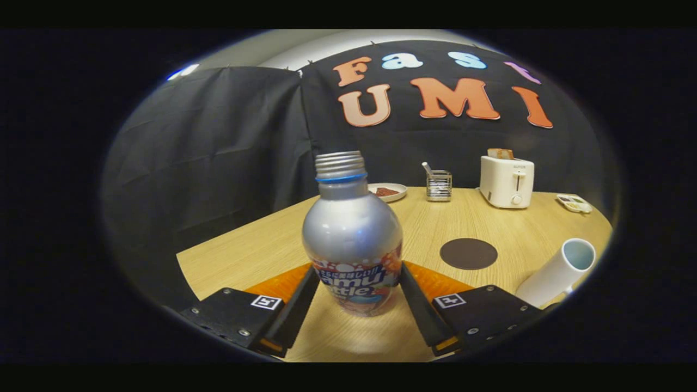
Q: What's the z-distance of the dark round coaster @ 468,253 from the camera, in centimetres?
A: Around 24.8 centimetres
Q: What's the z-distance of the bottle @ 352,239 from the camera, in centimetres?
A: Around 9.8 centimetres
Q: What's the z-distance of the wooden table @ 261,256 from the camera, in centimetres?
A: Around 31.6 centimetres
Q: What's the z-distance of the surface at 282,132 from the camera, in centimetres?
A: Around 107.1 centimetres
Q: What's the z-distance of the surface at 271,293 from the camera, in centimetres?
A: Around 9.2 centimetres
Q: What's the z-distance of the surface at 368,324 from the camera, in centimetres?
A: Around 14.4 centimetres
